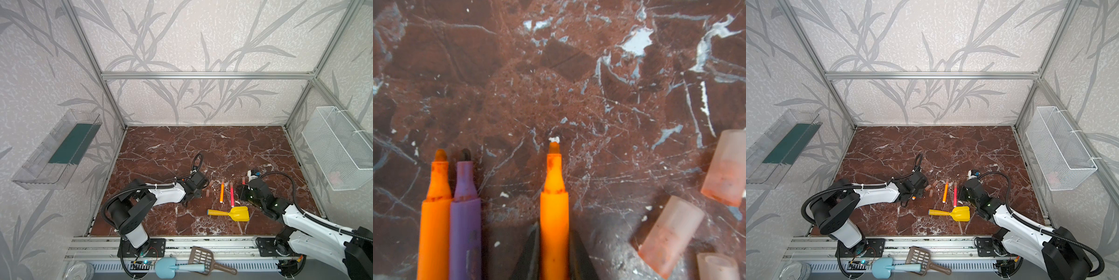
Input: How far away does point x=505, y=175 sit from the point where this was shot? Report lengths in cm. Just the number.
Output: 10.3
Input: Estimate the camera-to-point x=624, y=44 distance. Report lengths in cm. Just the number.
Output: 11.1
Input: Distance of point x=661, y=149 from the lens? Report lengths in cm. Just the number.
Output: 10.3
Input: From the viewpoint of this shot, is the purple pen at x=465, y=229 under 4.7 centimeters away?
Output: no
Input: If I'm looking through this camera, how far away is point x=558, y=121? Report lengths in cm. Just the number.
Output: 10.6
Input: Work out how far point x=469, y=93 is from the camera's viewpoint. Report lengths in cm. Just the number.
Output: 10.9
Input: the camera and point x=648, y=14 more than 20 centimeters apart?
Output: no
